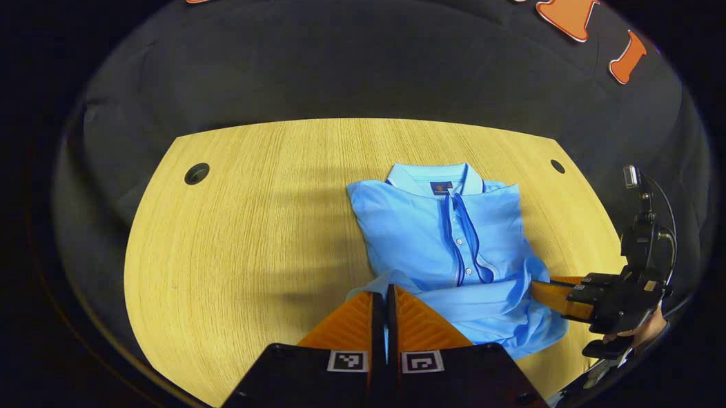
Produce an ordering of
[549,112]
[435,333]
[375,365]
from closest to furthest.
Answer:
[375,365] → [435,333] → [549,112]

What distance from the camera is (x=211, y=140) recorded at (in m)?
0.40

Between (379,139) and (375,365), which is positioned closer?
(375,365)

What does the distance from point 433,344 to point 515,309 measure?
0.22m

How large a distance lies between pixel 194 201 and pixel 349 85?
1.208 ft

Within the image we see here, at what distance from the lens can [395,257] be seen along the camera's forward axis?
27.0 centimetres

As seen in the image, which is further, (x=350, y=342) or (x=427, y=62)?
(x=427, y=62)

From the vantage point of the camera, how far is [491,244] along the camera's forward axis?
27.6 centimetres

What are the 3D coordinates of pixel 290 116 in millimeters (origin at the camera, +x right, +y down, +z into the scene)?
(-155, -206, 409)

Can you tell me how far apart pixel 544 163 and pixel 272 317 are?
2.217ft

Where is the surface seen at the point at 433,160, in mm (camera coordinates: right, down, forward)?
(132, -95, 393)

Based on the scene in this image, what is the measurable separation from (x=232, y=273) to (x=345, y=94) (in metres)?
0.39

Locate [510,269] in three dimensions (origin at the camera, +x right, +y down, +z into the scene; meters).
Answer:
(0.207, 0.107, 0.250)

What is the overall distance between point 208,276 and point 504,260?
16.77 inches

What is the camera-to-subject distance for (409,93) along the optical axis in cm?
36.9

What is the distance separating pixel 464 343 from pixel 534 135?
70.4 centimetres

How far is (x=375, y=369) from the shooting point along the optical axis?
0.200ft

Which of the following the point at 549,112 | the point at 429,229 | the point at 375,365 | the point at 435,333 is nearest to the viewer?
the point at 375,365

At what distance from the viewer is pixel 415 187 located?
33.6 centimetres

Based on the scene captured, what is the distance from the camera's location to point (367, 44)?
0.26m

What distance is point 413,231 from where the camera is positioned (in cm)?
29.2

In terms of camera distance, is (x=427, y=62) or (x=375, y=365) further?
(x=427, y=62)

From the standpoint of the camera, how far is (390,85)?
1.144 ft
